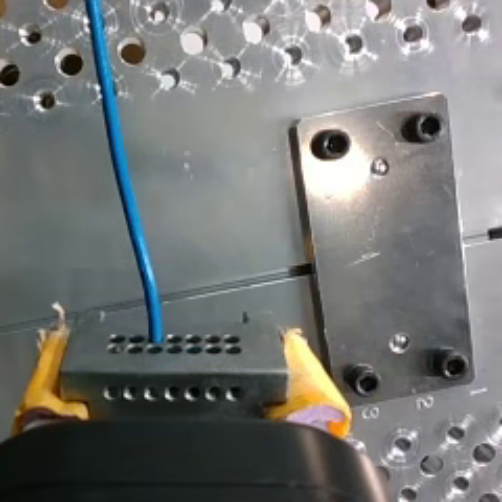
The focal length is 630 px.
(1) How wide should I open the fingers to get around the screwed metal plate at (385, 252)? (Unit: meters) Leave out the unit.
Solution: 0.051
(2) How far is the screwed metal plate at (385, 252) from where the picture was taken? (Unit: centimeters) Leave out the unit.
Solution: 21.0
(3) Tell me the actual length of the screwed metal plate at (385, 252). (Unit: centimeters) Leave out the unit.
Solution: 9.7
